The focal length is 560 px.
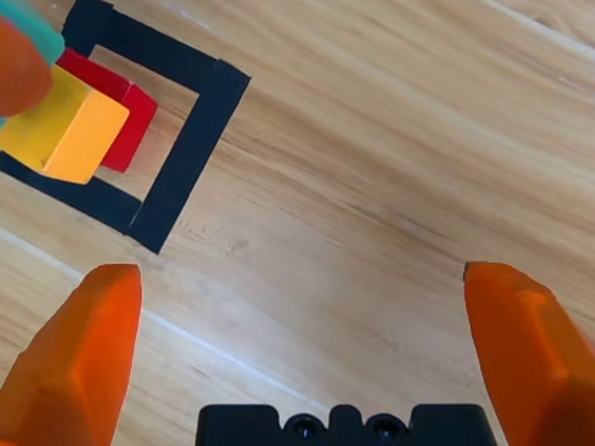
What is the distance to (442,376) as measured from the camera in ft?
0.906

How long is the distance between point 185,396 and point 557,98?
0.778ft

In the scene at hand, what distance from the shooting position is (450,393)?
0.275 metres

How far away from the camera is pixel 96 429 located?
0.102m

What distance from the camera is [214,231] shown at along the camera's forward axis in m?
0.286

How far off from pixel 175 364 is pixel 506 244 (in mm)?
177

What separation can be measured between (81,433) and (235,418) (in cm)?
3.6

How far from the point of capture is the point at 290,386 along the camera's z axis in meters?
0.280

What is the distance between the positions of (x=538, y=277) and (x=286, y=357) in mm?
130

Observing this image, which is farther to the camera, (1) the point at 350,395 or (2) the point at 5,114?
(1) the point at 350,395

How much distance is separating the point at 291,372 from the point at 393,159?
0.118 meters

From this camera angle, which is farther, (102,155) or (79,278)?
(79,278)

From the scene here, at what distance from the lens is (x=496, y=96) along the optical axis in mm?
281

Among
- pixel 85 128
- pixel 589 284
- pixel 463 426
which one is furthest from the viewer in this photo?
pixel 589 284

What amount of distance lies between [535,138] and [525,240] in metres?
0.050

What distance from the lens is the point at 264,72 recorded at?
11.37 inches

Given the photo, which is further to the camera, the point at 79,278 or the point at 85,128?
the point at 79,278

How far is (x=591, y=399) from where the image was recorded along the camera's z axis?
9.6cm

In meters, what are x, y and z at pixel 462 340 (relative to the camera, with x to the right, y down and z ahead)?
(0.081, 0.058, 0.277)

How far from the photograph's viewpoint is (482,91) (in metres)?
0.282

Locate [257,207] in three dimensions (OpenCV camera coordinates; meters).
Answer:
(-0.020, -0.008, 0.286)

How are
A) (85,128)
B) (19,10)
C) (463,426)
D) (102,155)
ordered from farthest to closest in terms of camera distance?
(102,155), (85,128), (19,10), (463,426)

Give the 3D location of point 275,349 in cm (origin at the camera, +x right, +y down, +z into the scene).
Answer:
(-1.1, 6.4, 28.1)
